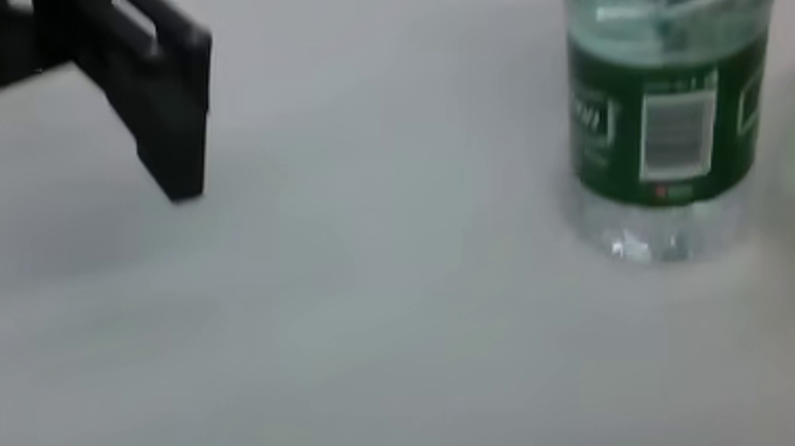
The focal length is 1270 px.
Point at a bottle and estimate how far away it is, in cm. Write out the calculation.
Pixel: (671, 80)
Edge pixels: (568, 67), (764, 67)
Size in pixels = 764 - 568 = 196 px
True size ≈ 5.6 cm
Depth = focal length * true size / size in pixels = 1270 * 5.6 / 196 = 36.3 cm
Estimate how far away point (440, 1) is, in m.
0.561
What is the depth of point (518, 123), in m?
0.492
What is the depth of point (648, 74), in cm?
37.0
